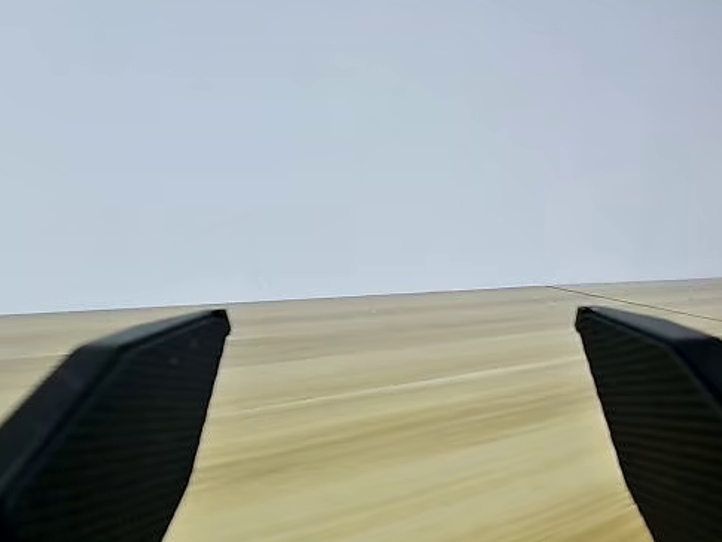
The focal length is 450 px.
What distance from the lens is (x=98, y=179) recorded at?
610 mm

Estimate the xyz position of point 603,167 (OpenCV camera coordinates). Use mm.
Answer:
(465, -197, 876)

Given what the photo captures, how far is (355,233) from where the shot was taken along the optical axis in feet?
2.40

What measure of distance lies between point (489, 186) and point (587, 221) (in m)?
0.23

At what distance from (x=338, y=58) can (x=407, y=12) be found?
12.7 centimetres

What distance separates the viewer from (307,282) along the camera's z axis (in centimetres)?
72.0

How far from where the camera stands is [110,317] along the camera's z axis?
1.989 ft

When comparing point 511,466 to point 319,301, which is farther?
point 319,301

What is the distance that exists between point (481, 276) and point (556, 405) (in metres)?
0.47

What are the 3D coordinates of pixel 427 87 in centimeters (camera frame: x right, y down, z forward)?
(10.6, -29.0, 73.5)

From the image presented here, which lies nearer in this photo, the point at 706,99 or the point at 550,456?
the point at 550,456

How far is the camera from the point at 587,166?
0.86 m

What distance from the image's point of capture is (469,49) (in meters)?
0.75

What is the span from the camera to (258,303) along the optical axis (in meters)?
0.70

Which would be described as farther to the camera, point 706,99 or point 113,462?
point 706,99

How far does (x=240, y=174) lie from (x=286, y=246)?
12.2 centimetres

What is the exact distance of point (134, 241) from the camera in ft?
2.08

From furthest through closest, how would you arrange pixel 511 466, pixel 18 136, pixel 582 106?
pixel 582 106 → pixel 18 136 → pixel 511 466

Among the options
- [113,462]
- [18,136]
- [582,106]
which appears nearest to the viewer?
[113,462]

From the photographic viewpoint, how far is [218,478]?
26.4 centimetres

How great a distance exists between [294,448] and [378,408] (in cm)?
8.9

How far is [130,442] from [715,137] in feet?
3.95

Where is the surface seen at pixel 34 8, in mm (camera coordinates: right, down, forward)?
(-388, -312, 560)
